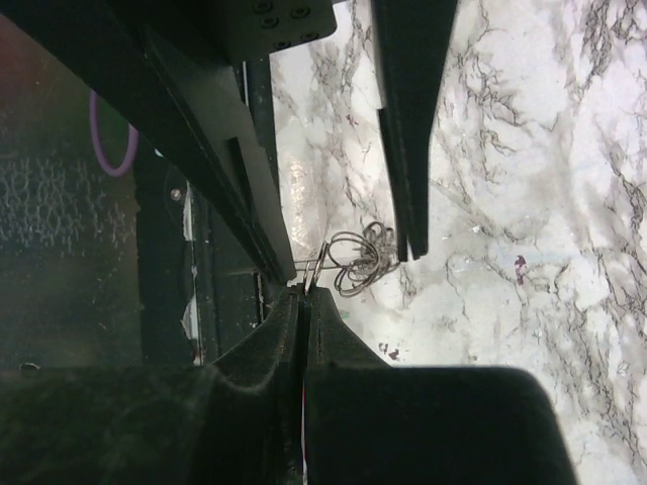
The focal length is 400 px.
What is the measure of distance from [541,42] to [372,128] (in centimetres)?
16.8

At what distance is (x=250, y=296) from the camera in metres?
0.380

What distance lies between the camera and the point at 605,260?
1.073ft

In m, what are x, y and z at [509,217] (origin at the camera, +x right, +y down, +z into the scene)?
(0.159, -0.024, 0.344)

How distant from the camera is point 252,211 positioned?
0.375ft

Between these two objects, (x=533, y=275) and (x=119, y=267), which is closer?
(x=533, y=275)

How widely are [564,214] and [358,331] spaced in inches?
8.07

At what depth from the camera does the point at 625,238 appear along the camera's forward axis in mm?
326

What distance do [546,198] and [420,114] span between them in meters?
0.299

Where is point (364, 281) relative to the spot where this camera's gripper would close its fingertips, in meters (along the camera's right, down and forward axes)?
(0.040, 0.013, 0.213)

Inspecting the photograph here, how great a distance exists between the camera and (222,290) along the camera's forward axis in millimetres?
385

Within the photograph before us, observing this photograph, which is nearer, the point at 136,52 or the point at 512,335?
the point at 136,52

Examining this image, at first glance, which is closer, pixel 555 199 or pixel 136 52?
pixel 136 52

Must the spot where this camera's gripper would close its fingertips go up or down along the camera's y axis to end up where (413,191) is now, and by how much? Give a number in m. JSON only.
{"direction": "up", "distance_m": 0.034}

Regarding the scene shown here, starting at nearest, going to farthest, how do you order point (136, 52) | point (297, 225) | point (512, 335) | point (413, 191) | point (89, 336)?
point (136, 52) → point (413, 191) → point (512, 335) → point (297, 225) → point (89, 336)

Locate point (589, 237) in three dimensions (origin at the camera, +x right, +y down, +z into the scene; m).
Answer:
(0.222, -0.006, 0.331)

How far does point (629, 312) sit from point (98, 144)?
1.708 feet

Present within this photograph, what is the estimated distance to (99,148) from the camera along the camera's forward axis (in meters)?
0.410

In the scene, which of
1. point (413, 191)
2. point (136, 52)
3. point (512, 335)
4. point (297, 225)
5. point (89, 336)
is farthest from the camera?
point (89, 336)

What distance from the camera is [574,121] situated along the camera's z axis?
13.44 inches

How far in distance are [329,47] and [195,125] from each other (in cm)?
34.3

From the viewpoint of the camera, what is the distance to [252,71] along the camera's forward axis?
407 mm

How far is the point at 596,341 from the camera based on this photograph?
12.70 inches

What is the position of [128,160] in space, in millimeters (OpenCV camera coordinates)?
(-207, -89, 412)

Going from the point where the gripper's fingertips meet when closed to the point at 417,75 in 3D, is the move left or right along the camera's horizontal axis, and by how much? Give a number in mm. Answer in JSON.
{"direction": "right", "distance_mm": 26}

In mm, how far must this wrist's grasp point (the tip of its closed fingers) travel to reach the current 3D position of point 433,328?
228

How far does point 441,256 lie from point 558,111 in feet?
0.536
